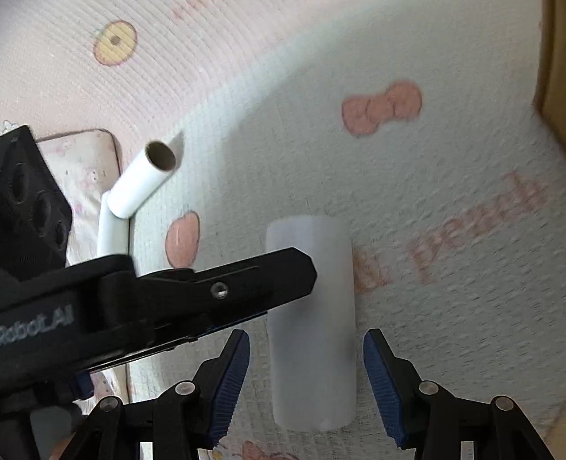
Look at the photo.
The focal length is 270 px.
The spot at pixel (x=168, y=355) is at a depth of 214 mm.
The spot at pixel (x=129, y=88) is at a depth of 291 mm.
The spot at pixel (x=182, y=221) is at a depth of 236 mm.
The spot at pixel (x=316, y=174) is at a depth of 160 mm.
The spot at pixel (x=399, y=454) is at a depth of 92 mm.
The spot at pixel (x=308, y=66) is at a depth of 189 mm.
